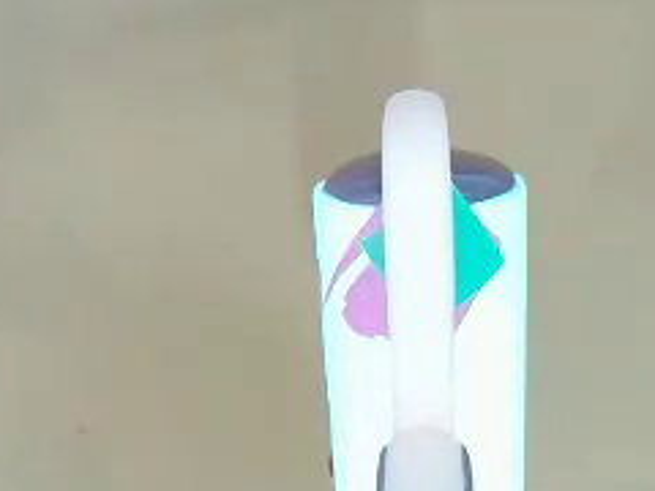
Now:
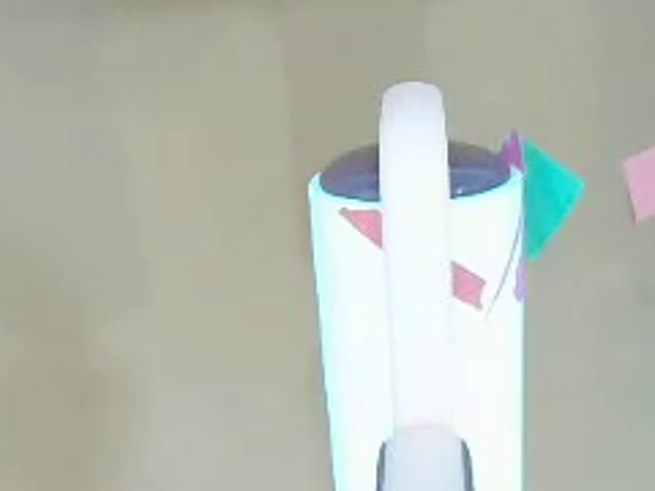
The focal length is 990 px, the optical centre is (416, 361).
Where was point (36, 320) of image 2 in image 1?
hidden
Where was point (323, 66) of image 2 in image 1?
out of view
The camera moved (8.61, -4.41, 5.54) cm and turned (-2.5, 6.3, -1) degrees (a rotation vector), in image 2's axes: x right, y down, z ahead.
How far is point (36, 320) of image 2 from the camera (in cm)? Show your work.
Match in image 1: hidden, so can't triangulate
Depth by eye ≈ 31.5 cm
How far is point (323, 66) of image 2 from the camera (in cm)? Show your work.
Match in image 1: out of view, so can't triangulate
Depth by eye ≈ 31.3 cm
